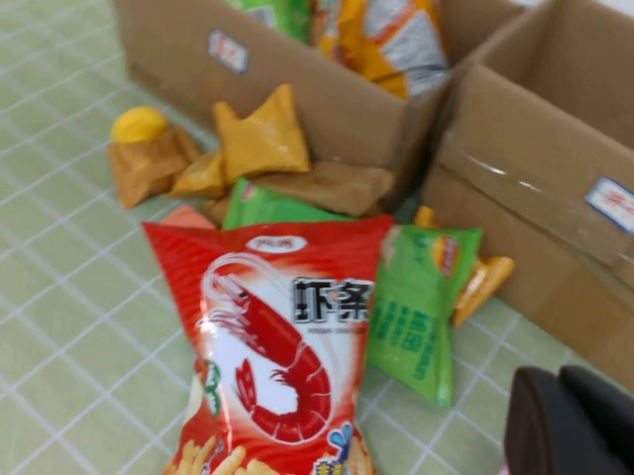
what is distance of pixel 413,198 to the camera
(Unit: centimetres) 55.9cm
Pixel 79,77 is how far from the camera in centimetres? 59.5cm
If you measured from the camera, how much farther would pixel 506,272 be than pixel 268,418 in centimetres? 14.1cm
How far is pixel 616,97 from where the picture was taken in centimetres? 53.5cm
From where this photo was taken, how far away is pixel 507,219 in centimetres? 46.3cm
